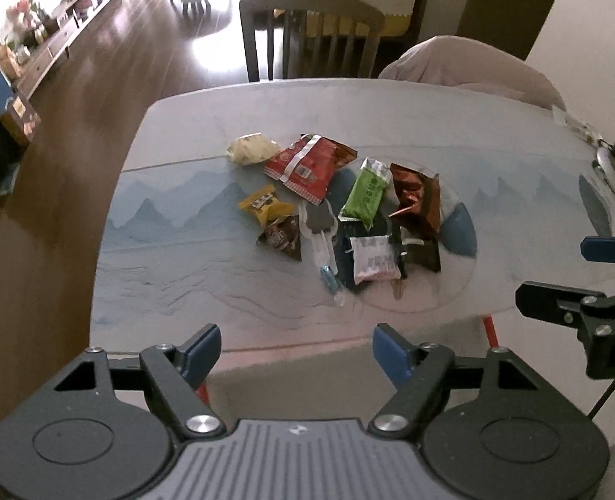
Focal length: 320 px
Is the point at x=187, y=12 more distant from the camera than 5 meters? Return a boolean. -> false
Depth to the point at x=75, y=134, please. Report lengths in meters. -> 1.51 meters
Is the point at x=556, y=216 or the point at x=468, y=323 the nearer one? -> the point at x=468, y=323
camera to the point at x=102, y=252 distance pls
Report lengths in meters. -> 0.40 meters
Give the depth of the point at x=284, y=22 relative to the camera. Report lengths in meters. -> 1.68 meters
